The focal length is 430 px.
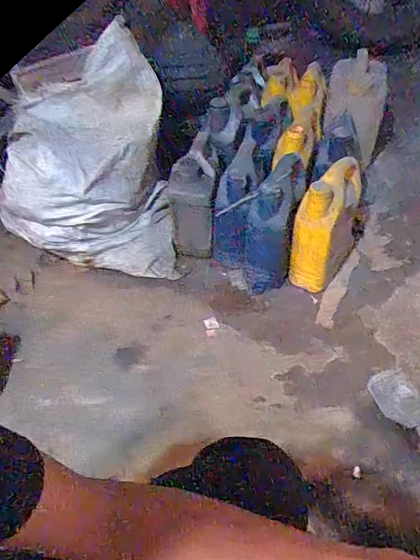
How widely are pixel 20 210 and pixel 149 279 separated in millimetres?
352

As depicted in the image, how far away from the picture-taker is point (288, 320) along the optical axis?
40.84 inches

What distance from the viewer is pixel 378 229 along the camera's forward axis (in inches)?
48.24

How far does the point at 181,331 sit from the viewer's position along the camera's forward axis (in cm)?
102.4

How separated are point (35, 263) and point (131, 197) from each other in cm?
29.7

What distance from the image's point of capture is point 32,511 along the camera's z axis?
31.3cm

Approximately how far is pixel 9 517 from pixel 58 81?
99.7cm

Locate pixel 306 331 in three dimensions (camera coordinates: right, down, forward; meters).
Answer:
(0.226, 0.120, 1.018)

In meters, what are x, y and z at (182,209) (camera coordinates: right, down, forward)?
(-0.070, -0.176, 1.084)

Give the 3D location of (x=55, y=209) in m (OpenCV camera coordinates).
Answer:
(-0.364, -0.165, 1.017)

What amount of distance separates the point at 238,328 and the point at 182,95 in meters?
0.519

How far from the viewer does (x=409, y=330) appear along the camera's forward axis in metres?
1.002

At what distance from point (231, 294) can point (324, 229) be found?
275 mm

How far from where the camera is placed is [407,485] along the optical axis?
2.510ft

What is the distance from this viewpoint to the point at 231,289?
1123 mm

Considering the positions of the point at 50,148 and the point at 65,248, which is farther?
the point at 65,248

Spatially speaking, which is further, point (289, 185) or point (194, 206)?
point (194, 206)

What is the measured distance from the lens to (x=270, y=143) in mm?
1007

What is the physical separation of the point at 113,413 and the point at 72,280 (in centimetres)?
37.9

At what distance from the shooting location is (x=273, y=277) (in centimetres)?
111.7
